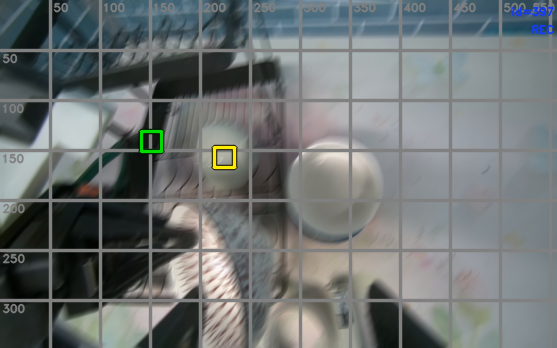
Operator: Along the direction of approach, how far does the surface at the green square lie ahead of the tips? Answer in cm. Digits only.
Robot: 34.5
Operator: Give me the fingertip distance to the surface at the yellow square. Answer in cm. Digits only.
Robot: 23.1
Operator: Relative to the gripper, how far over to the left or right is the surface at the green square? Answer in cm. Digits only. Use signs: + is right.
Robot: -27.3
